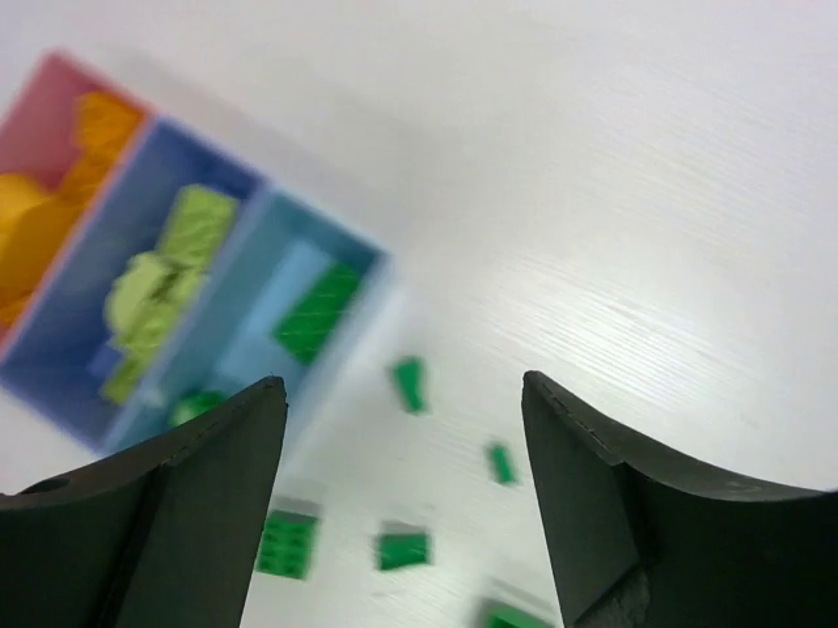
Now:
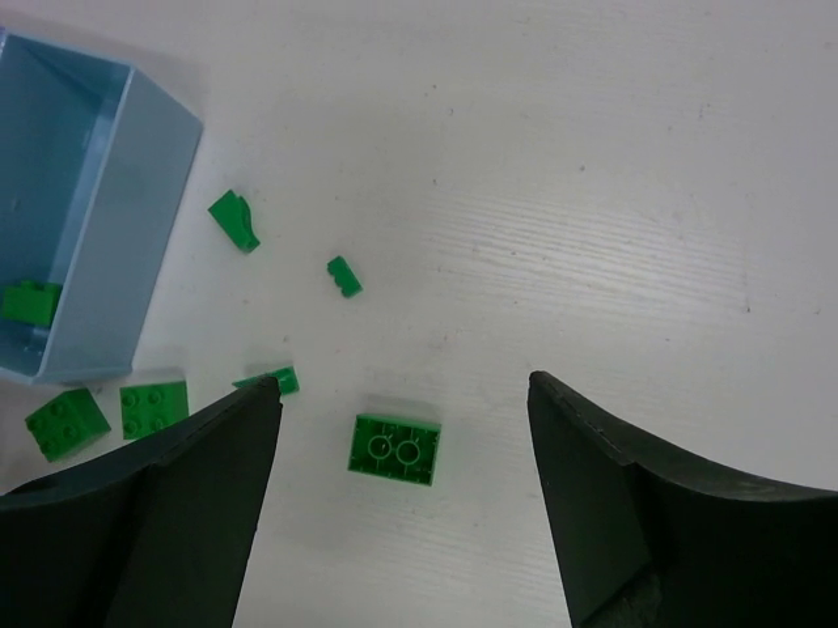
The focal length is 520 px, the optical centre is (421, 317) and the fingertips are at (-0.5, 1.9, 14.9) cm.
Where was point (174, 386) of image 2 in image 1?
[309, 520]
